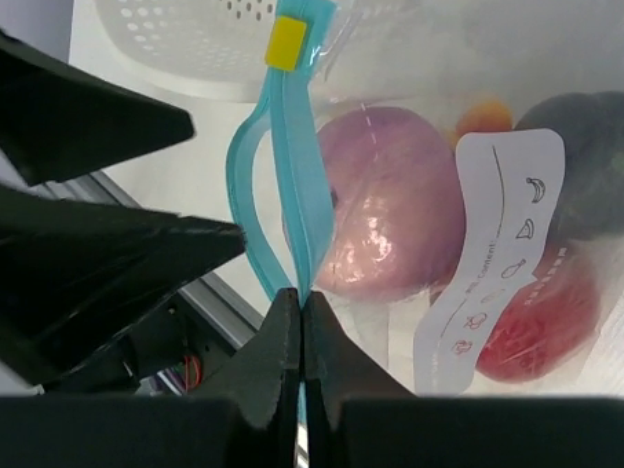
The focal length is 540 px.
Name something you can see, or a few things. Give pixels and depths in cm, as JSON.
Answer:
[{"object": "zipper strip", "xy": [300, 190], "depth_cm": 13.2}]

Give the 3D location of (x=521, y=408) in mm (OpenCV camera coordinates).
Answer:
(13, 11, 34)

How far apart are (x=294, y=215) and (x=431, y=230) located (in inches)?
2.97

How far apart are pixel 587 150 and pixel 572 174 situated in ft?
0.043

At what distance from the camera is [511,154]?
19.1 centimetres

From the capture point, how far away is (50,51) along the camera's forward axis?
60.5 cm

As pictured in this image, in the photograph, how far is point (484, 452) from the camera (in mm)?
32

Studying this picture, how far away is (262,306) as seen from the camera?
44.5cm

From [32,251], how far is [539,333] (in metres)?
0.193

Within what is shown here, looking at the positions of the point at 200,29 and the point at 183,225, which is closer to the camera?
the point at 183,225

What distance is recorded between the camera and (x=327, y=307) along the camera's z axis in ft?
0.416

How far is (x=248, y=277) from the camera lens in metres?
0.449

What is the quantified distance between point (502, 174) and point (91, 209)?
136 millimetres

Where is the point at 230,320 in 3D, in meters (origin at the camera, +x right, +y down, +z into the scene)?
(-0.073, 0.077, 0.482)

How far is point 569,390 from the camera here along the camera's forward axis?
0.294 metres

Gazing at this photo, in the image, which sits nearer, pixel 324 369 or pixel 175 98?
pixel 324 369

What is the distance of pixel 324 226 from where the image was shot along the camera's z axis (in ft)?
0.437

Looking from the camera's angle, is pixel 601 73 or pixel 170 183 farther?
pixel 170 183
